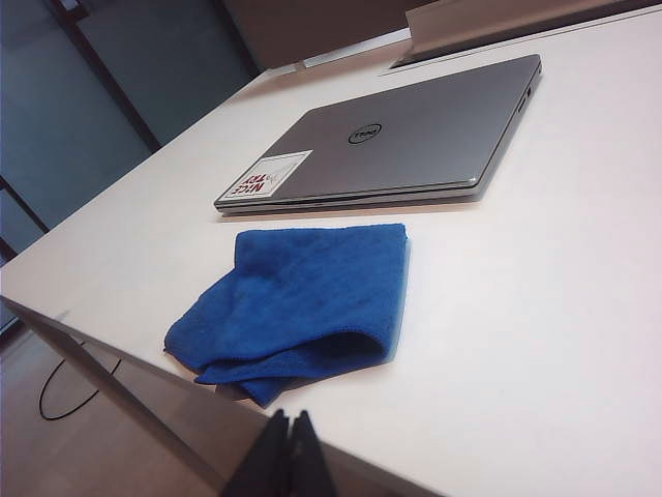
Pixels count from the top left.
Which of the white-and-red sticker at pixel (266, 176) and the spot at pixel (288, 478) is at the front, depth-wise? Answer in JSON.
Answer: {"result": "spot at pixel (288, 478)"}
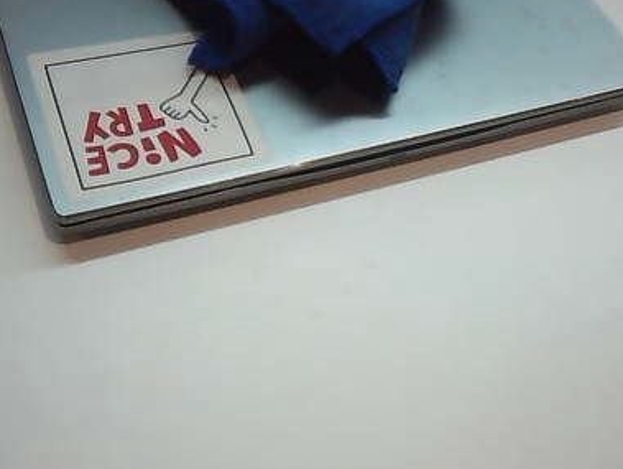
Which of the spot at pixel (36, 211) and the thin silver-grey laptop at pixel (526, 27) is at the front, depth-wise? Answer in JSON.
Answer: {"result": "spot at pixel (36, 211)"}
